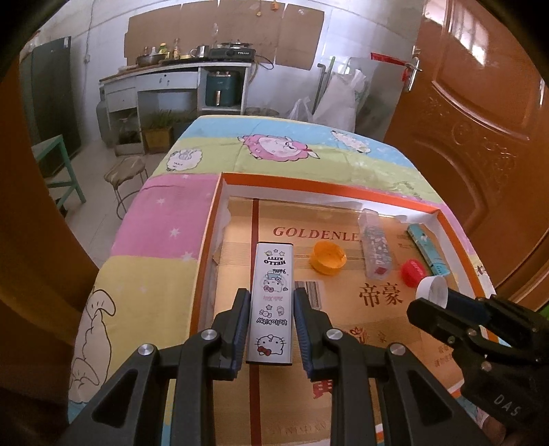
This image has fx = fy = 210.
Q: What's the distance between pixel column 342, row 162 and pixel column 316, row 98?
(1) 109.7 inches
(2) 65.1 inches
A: 2
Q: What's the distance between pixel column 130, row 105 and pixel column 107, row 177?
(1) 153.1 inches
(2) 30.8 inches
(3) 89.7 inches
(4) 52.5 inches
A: 2
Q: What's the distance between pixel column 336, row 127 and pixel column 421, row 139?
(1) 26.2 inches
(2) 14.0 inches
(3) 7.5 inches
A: 1
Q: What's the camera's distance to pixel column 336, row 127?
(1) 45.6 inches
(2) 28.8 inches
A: 1
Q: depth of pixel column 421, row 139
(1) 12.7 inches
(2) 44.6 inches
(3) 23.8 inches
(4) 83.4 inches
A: 3
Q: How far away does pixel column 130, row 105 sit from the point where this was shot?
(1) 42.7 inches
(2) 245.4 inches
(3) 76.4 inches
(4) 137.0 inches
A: 1
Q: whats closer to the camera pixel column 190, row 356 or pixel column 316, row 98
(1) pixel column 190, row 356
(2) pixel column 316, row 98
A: 1
